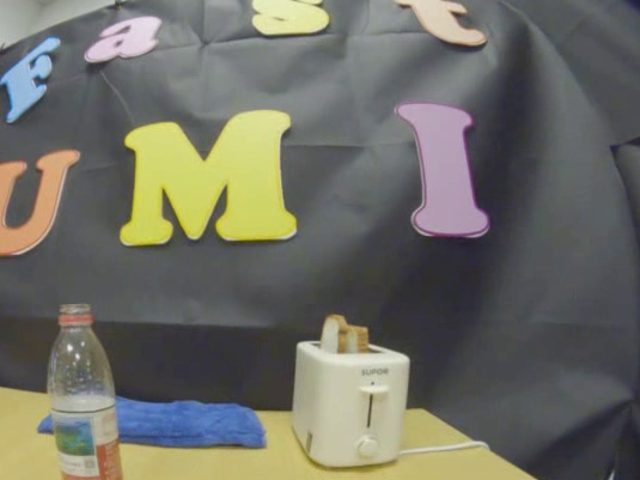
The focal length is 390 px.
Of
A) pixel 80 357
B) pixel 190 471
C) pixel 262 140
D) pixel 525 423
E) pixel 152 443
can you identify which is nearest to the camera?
pixel 80 357

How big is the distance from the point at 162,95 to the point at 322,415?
841 millimetres

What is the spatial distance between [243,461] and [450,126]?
2.481ft

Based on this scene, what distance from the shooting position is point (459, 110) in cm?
73.7

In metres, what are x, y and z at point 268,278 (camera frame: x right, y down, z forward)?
(-0.089, 0.075, 0.658)

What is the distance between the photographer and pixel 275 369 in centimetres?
63.0

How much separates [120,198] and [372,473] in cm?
73.8

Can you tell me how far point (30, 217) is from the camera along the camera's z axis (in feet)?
2.431

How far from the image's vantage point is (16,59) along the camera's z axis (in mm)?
1008

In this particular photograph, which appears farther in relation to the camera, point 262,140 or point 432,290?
point 262,140

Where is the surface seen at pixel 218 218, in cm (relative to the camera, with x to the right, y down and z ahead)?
(-18.6, -4.8, 70.0)

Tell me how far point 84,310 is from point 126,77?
2.810 ft

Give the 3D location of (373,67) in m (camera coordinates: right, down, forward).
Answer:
(0.154, -0.463, 0.818)

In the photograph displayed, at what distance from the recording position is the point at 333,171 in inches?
28.37

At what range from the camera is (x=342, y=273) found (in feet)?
2.159

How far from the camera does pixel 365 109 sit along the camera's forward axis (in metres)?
0.774

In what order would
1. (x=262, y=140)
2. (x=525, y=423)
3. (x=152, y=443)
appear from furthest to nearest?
(x=262, y=140) → (x=525, y=423) → (x=152, y=443)

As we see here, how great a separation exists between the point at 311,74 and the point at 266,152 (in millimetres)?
272

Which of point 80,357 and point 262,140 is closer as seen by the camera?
point 80,357

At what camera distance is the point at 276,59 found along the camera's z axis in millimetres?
845

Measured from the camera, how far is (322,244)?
2.205 ft

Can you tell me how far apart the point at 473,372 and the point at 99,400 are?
0.586 metres

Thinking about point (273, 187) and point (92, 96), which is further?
point (92, 96)
